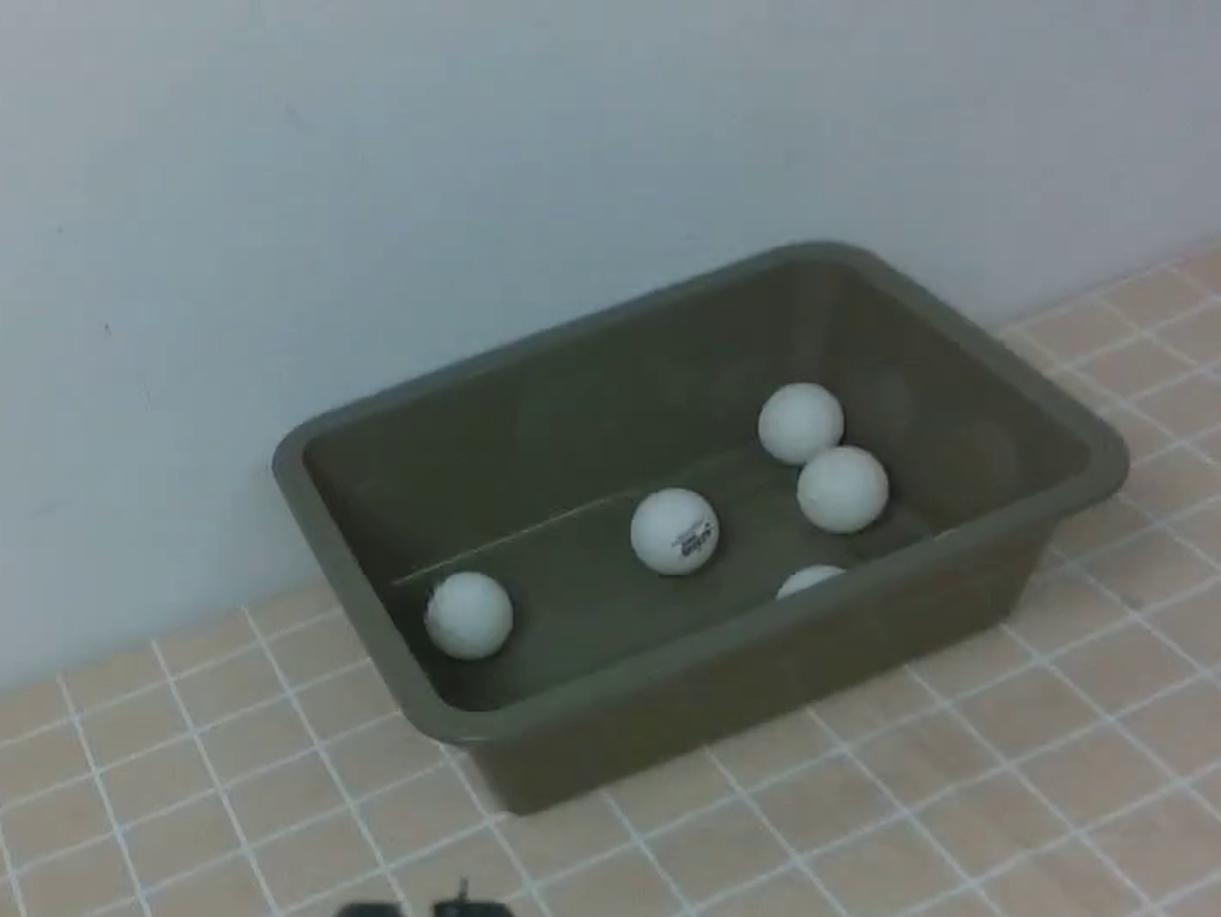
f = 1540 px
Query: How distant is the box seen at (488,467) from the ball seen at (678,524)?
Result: roughly 100 mm
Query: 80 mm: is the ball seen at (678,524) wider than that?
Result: nope
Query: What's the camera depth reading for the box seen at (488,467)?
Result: roughly 742 mm
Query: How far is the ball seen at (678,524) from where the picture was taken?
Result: roughly 695 mm
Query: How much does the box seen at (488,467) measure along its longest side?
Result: roughly 305 mm
